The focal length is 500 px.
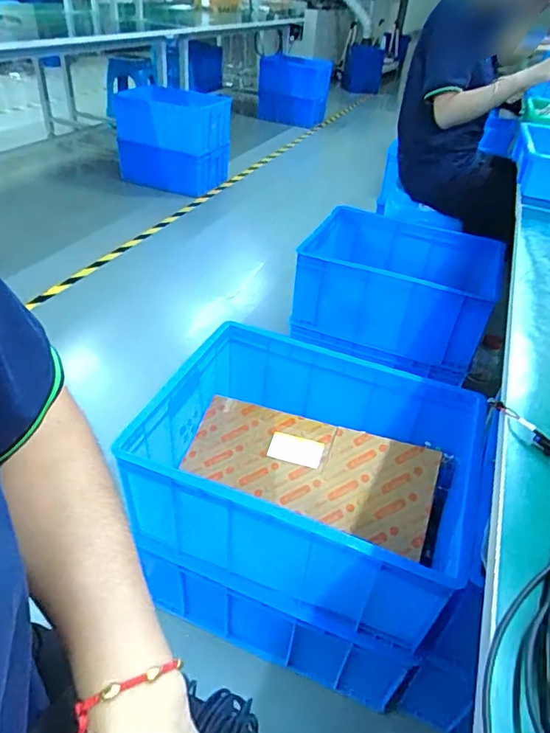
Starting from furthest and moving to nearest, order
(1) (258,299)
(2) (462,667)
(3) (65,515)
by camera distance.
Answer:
(1) (258,299), (2) (462,667), (3) (65,515)

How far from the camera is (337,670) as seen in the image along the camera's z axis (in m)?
0.88

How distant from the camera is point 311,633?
0.82 meters

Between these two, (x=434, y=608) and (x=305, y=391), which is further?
(x=305, y=391)

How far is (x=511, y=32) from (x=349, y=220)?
1.04 meters

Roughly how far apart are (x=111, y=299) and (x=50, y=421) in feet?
6.67

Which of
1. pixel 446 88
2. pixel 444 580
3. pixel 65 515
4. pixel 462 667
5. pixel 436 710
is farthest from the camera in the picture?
pixel 446 88

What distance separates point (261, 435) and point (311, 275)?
560mm

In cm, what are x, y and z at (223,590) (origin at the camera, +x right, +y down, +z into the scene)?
(-8.7, 37.9, 85.2)

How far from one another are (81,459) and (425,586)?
509 mm

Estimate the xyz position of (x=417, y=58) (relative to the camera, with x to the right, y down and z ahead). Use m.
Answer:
(0.567, -1.223, 1.998)

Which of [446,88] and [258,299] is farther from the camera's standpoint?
[258,299]

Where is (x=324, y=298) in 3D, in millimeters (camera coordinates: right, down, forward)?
(140, -191, 1410)

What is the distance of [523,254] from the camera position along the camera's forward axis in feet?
2.37

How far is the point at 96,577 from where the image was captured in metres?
0.29

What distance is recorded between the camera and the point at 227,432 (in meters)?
0.99

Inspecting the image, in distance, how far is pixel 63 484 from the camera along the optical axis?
31.5 cm

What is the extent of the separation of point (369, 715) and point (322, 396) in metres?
0.58

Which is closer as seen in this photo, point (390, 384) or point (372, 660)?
point (372, 660)

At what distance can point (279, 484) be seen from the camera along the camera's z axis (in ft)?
3.02

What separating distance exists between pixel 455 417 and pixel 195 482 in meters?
0.50

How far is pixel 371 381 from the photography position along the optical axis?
38.56 inches

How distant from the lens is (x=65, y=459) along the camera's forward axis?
1.058 ft
